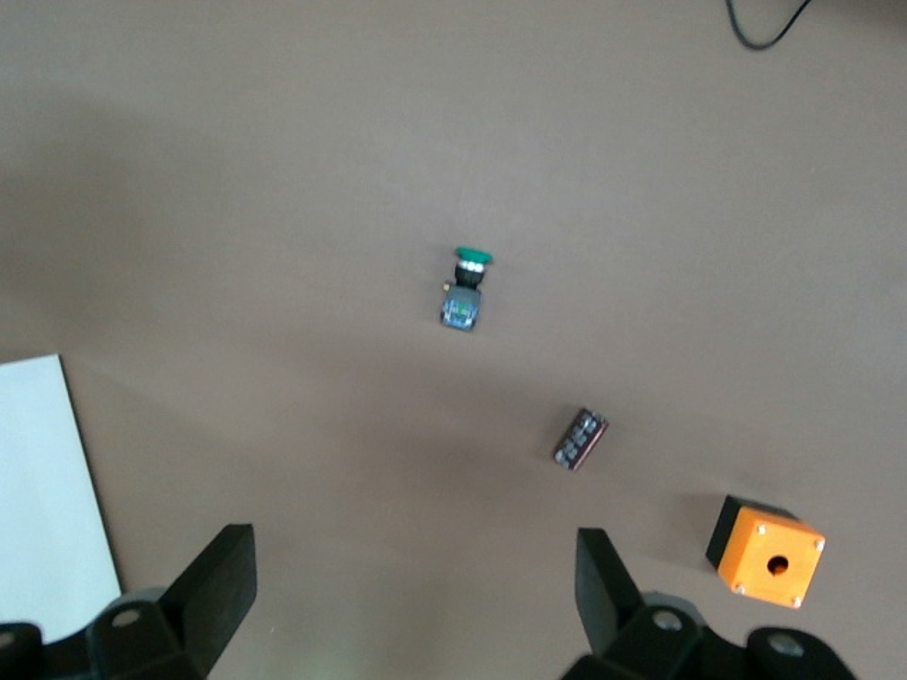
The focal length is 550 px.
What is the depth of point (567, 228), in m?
0.56
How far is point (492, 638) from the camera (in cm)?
62.1
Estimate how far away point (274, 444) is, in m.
0.60
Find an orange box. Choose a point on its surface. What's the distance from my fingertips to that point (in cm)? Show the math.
Where the fingertips would meet: at (420, 541), depth ~ 16.4 cm
Orange box: at (763, 551), depth ~ 53.4 cm
Ahead = object depth - fingertip depth = 53.4 - 16.4 = 37.0 cm
Right of the fingertips ~ 31.2 cm
Down from the fingertips ~ 14.7 cm
Straight-line distance = sqrt(ahead**2 + right**2 + down**2) = sqrt(37.0**2 + 31.2**2 + 14.7**2) = 50.6 cm
